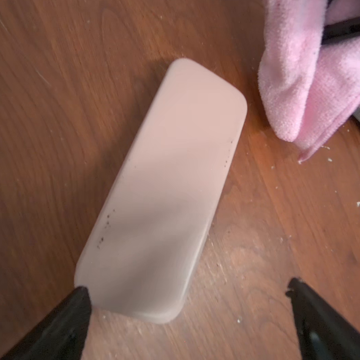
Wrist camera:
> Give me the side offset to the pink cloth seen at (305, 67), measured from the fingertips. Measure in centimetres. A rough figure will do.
Should be 7 cm to the right.
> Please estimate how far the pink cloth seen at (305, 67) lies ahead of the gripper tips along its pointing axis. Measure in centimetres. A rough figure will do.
The pink cloth seen at (305, 67) is 10 cm ahead.
